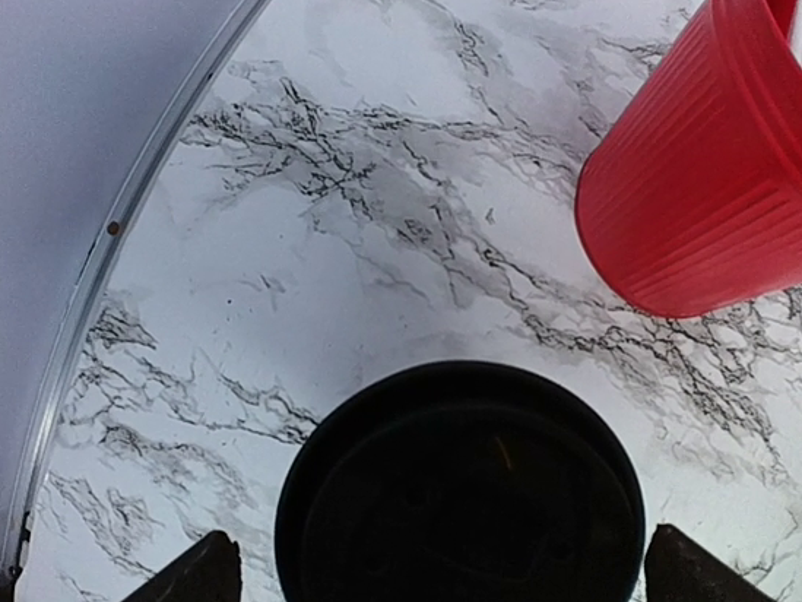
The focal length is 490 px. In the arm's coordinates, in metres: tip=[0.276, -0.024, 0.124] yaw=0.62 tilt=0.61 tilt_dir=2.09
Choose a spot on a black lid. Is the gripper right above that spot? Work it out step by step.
Black lid: at (462, 507)
Where the gripper would land: (441, 560)
Offset right in the picture ≈ 0.005 m
Offset up in the picture ≈ 0.012 m
Picture right, in the arm's axes = (cos(yaw), sin(yaw)) = (cos(0.62), sin(0.62)) = (0.814, 0.581)
Picture up, in the arm's axes = (-sin(yaw), cos(yaw)) = (-0.581, 0.814)
Move = offset right * picture right + offset up * picture up = 0.005 * (0.814, 0.581) + 0.012 * (-0.581, 0.814) = (-0.003, 0.013) m
New position = tip + move = (0.276, -0.024) + (-0.003, 0.013) = (0.273, -0.011) m
Distance to move = sqrt((-0.003)^2 + 0.013^2) = 0.013 m
Lined up (within 0.02 m)? 0.013 < 0.02, so yes
